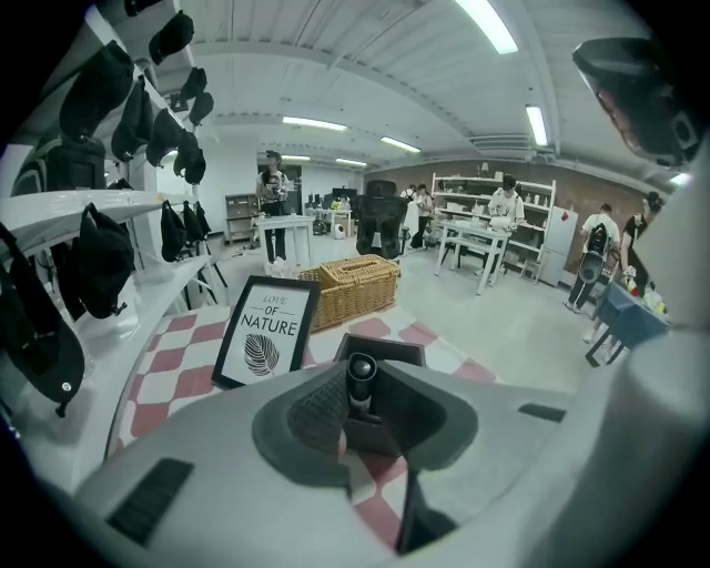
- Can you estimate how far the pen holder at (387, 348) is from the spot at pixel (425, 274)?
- roughly 7.9 ft
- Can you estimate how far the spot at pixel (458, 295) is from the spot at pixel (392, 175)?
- roughly 16.4 ft
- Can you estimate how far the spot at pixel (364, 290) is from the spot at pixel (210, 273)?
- roughly 4.4 ft
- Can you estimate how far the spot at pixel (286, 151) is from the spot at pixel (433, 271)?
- roughly 16.7 ft
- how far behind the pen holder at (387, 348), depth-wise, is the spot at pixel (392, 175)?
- roughly 16.2 ft
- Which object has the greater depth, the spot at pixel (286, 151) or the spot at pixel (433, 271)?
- the spot at pixel (286, 151)
